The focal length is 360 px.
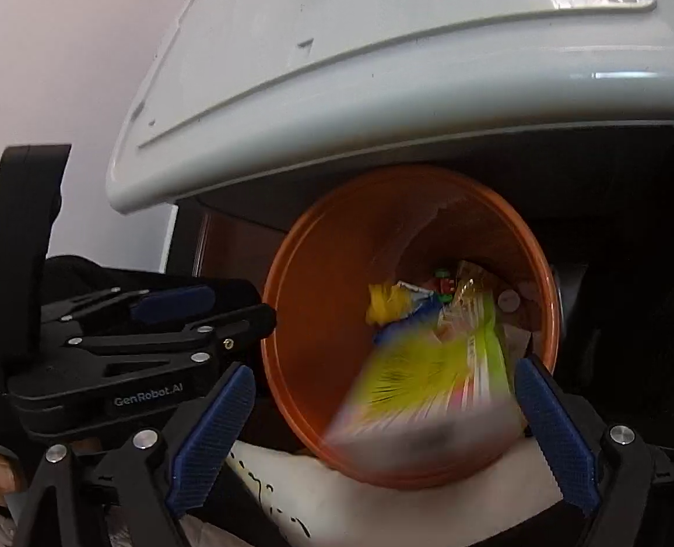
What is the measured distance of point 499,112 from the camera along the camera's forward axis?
143 millimetres

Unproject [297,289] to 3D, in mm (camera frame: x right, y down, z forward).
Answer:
(-37, 14, 328)

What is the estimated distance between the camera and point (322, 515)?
21.6 centimetres

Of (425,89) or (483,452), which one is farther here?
(483,452)

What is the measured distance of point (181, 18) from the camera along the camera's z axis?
1.416ft

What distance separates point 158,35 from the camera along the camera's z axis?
643 mm

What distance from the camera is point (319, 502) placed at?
0.741ft

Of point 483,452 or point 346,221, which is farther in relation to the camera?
point 346,221

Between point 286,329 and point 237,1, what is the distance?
0.392m

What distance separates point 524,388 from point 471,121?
0.403 ft

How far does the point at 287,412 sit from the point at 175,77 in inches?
15.27

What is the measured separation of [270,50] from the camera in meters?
0.255

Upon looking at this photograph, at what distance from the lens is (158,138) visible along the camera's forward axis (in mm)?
326

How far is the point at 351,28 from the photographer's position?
20.8 cm

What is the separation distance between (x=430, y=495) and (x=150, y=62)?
92.5cm

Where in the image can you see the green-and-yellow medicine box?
[428, 388]

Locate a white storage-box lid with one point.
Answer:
(439, 55)

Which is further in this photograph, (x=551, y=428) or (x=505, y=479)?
(x=505, y=479)

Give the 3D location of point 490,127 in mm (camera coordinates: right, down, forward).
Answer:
(72, -71, 151)
